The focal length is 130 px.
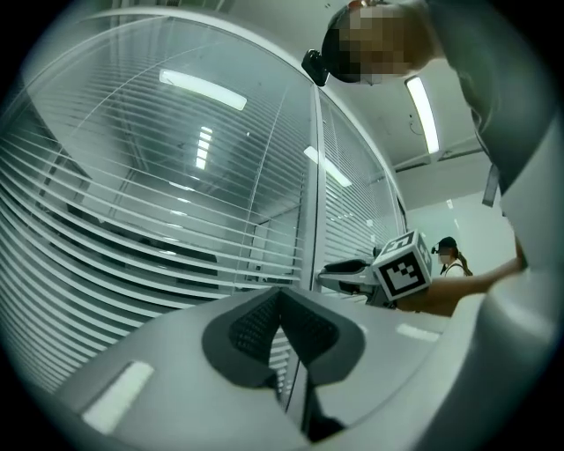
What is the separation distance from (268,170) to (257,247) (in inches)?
6.91

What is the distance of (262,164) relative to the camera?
0.932 feet

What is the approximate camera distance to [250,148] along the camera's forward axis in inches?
11.22

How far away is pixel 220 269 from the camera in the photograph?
0.650ft

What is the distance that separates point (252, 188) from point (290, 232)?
126 millimetres

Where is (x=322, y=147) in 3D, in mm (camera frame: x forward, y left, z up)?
(425, -144, 275)

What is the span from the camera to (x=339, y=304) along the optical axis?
0.07m

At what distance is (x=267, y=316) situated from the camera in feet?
0.27

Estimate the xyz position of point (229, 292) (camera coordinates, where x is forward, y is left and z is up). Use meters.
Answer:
(0.196, 0.087, -0.113)

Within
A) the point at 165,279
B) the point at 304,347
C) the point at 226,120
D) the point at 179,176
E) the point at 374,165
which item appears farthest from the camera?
the point at 374,165

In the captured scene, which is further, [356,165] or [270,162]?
[356,165]

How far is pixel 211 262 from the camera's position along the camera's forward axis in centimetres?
19.5

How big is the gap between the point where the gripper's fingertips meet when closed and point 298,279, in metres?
0.19

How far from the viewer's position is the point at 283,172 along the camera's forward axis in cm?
32.1

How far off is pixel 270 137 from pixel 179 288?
391mm

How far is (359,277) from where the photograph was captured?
0.629 ft

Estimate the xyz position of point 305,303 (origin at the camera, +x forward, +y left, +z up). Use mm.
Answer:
(76, -14, -50)

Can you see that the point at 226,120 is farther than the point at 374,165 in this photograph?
No

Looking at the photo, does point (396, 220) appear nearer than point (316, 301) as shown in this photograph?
No

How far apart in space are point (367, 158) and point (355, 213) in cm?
75.4

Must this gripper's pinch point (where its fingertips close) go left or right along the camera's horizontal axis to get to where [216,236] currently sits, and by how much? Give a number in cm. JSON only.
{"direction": "left", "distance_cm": 11.6}

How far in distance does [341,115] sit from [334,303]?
48.99 inches

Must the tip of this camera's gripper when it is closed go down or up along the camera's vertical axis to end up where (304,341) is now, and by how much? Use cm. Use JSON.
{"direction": "down", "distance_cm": 2.6}

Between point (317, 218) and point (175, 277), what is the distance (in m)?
0.31

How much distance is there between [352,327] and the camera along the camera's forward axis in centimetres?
4.7

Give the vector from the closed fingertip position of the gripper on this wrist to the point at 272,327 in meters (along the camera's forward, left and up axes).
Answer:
(-0.020, 0.016, -0.029)

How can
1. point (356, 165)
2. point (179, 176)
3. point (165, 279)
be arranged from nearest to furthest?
1. point (165, 279)
2. point (179, 176)
3. point (356, 165)
